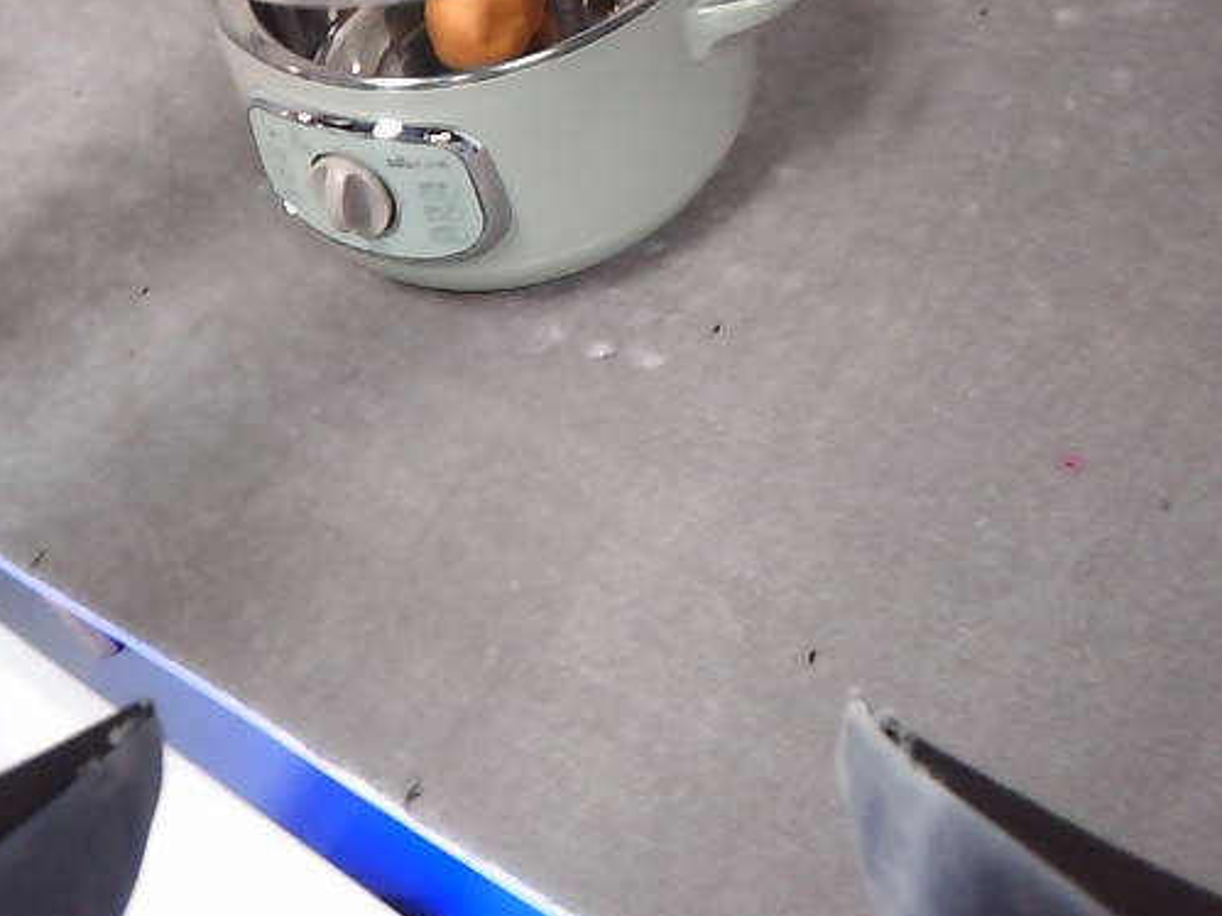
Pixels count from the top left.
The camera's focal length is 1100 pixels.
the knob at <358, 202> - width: 2.7 cm.
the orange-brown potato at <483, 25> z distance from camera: 49.8 cm.
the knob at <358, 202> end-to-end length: 3.8 cm.
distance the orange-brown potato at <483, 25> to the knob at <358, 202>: 10.7 cm.
